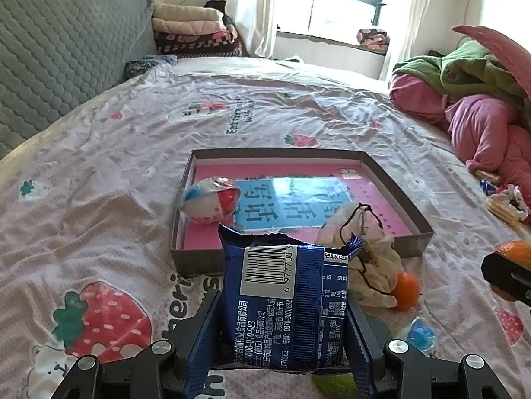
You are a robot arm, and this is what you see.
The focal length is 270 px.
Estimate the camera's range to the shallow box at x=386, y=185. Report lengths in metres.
Maybe 0.400 m.

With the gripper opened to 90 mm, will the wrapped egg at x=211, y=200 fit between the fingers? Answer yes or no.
yes

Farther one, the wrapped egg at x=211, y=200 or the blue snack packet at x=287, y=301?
Looks like the wrapped egg.

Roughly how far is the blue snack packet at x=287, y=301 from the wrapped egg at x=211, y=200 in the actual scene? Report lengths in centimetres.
My estimate is 20.8 cm.

